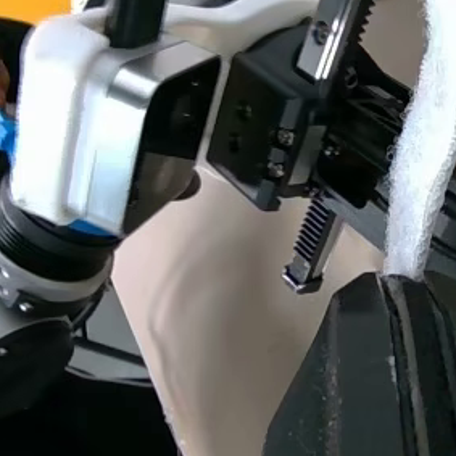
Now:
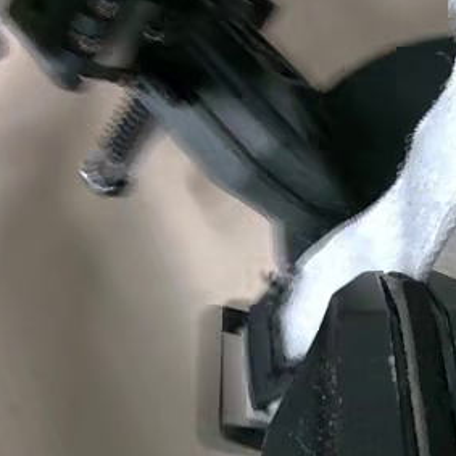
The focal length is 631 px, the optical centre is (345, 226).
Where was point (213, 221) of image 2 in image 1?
hidden
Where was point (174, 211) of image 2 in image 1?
hidden
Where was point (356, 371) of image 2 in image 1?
on the gripper
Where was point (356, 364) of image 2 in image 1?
on the gripper
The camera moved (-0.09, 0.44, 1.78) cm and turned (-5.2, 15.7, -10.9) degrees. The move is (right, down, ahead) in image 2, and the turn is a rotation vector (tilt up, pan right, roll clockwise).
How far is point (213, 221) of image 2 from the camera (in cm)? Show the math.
Match in image 1: hidden, so can't triangulate
Depth ~ 22.9 cm
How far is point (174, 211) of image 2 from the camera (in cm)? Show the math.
Match in image 1: hidden, so can't triangulate
Depth ~ 24.0 cm
